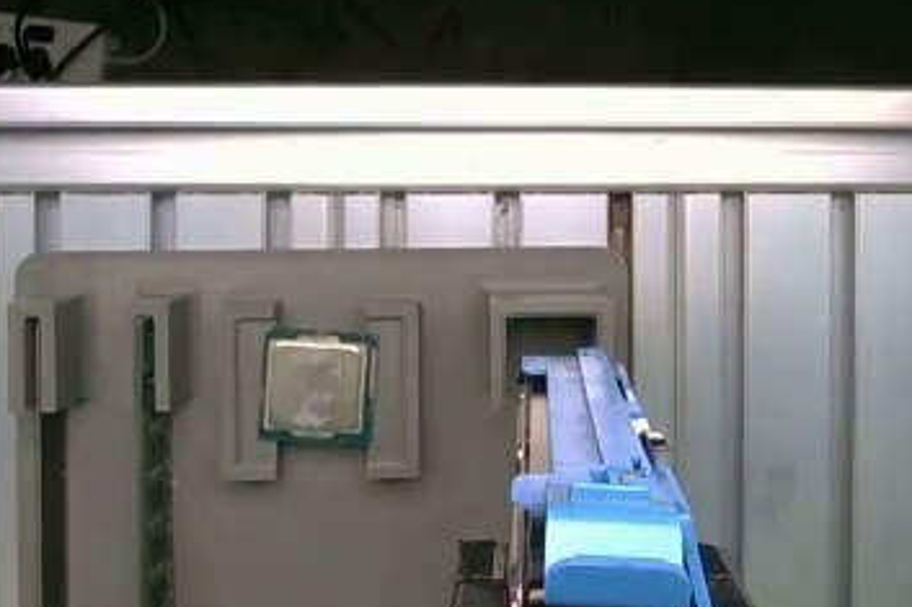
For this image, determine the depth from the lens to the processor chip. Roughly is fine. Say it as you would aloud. Thirty-three centimetres.
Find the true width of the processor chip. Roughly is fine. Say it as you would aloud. Three centimetres.
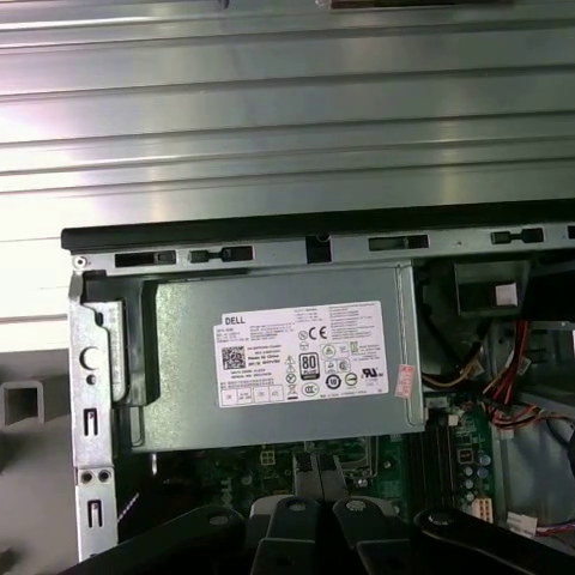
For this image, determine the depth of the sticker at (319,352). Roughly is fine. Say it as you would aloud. Twenty-two centimetres.
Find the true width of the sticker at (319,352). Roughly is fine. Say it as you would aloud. Four centimetres.
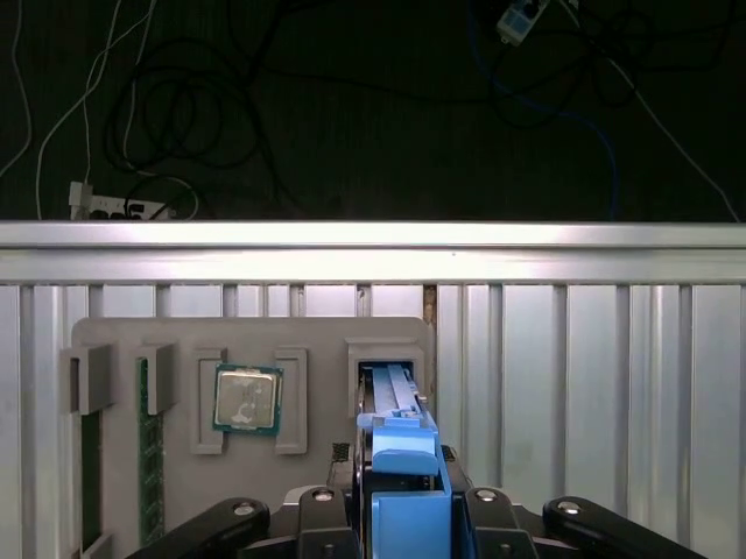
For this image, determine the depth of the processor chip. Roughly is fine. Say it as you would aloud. Twenty-five centimetres.
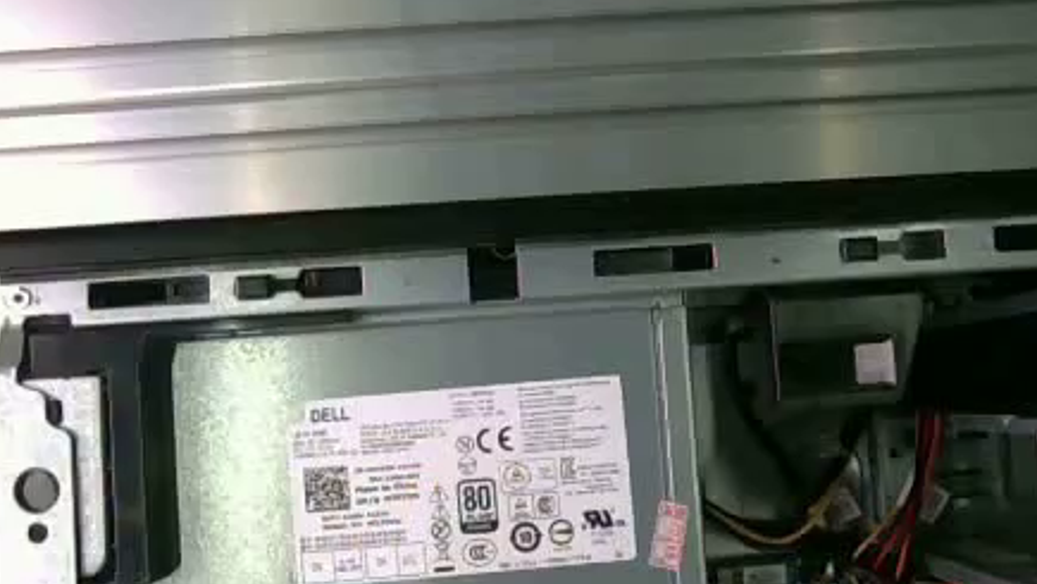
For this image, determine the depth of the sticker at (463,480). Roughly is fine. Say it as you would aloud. Twenty-two centimetres.
